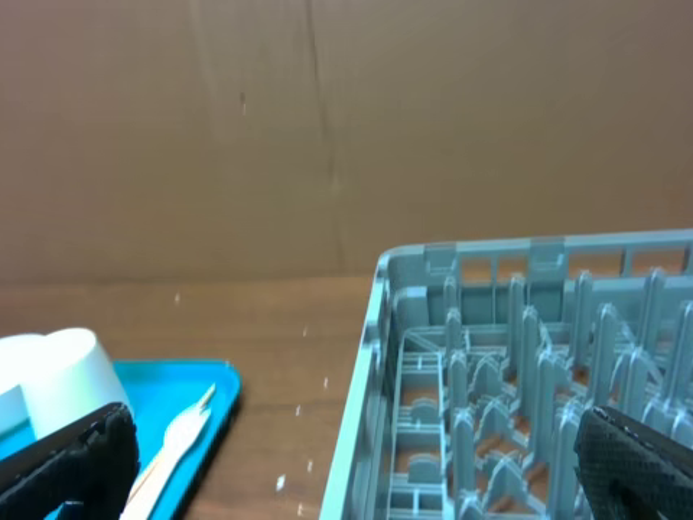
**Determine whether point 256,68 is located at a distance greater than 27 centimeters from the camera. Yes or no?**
Yes.

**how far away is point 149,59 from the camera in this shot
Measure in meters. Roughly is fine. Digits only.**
0.59

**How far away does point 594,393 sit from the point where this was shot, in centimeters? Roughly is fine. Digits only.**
36

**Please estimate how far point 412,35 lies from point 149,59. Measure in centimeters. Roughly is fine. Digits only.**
33

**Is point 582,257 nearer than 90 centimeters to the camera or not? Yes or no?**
Yes.

